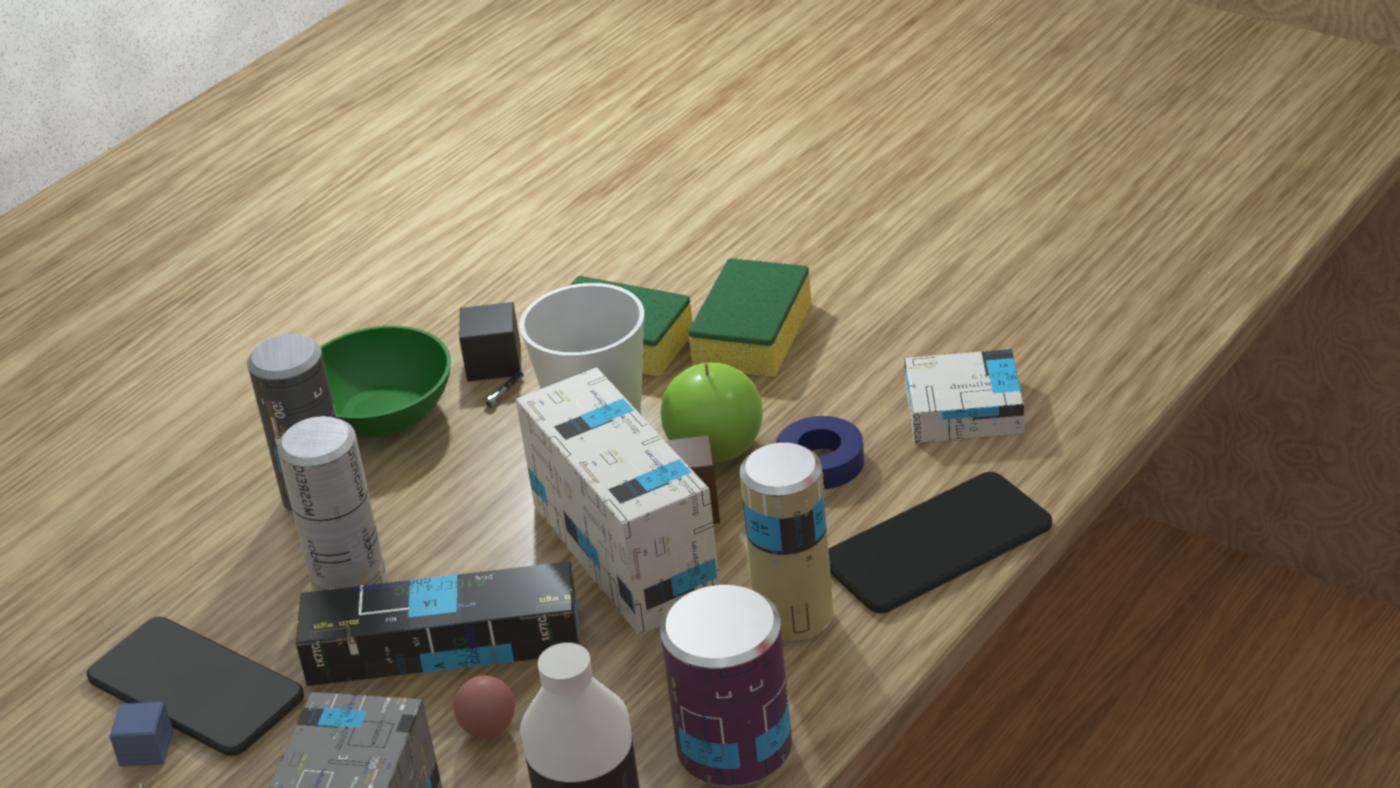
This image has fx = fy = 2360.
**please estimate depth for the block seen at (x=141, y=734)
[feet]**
The block seen at (x=141, y=734) sits about 5.0 feet away.

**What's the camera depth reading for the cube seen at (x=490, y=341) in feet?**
Around 6.0 feet.

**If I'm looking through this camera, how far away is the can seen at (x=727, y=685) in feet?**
4.7 feet.

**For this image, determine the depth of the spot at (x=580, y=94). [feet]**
7.3 feet.

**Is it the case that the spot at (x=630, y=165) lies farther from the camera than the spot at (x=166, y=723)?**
Yep

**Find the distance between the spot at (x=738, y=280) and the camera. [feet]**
It's 6.1 feet away.

